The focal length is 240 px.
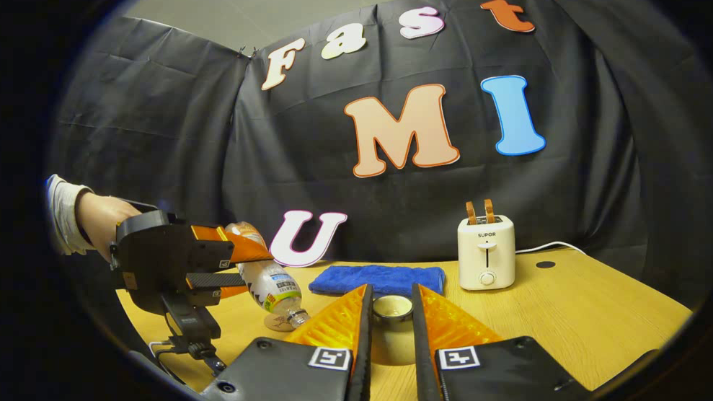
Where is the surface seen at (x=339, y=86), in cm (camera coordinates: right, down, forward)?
(-9.0, -53.4, 86.4)

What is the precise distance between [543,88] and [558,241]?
1.885ft

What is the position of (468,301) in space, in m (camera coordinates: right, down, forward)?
(0.213, 0.236, 0.386)

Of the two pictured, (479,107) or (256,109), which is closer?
(479,107)

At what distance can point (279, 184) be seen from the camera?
3.284 ft

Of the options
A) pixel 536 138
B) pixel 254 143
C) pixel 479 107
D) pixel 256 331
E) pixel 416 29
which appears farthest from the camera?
pixel 254 143

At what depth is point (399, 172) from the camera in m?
0.757

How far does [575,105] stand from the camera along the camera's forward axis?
417 mm

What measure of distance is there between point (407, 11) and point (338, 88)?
618mm

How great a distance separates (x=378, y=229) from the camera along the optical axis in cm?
81.4

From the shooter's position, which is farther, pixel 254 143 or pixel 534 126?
pixel 254 143

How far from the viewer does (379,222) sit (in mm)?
808

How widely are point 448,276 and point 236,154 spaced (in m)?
1.154

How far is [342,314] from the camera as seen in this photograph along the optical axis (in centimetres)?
10.5

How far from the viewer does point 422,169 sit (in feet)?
2.355

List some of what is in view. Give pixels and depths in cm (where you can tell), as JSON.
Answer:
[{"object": "toaster", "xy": [486, 254], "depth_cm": 39.1}, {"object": "tipped bottle", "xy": [272, 280]}, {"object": "coaster", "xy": [280, 322], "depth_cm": 37.6}, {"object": "small cream teacup lid", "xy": [391, 309]}, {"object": "blue cloth", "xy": [380, 278], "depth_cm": 52.6}]

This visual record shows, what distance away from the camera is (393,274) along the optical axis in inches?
21.11

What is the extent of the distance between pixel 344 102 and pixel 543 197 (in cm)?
81.3
